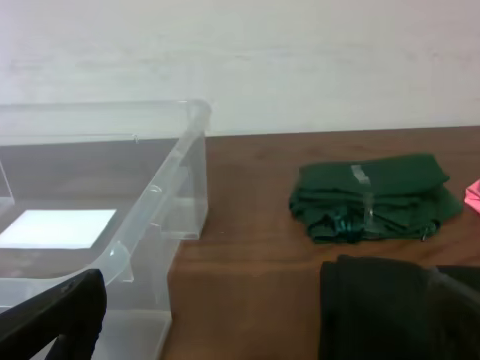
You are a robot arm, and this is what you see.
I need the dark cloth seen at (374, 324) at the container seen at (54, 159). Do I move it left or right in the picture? Left.
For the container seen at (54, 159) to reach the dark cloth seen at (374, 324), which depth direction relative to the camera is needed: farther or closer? Closer.
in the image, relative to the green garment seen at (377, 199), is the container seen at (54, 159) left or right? Left.
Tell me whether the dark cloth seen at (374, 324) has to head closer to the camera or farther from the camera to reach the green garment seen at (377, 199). Farther.
